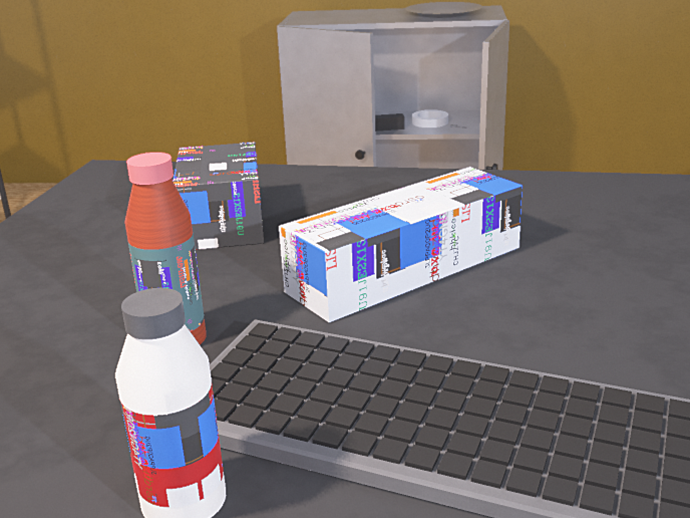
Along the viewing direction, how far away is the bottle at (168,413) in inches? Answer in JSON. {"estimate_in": 15.8}
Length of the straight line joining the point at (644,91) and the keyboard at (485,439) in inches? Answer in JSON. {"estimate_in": 97.0}
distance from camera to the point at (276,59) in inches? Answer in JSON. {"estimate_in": 108.3}
